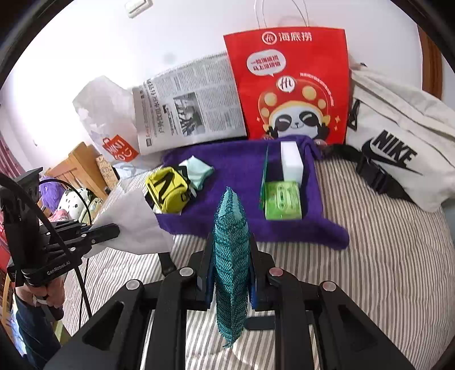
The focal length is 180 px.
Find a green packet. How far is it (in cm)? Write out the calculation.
Location: (281, 194)
Edges: (265, 201), (299, 199)
Apparent size = sqrt((299 - 265)^2 + (201 - 199)^2) = 34 px
Real size: about 5.2 cm
Depth = focal length * real size / apparent size = 180 * 5.2 / 34 = 27.5 cm
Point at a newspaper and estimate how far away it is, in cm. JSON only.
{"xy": [190, 103], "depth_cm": 35.4}
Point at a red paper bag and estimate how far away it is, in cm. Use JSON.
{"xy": [291, 73], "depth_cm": 25.8}
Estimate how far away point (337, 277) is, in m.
0.182
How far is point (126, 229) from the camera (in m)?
0.183
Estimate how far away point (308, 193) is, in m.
0.258
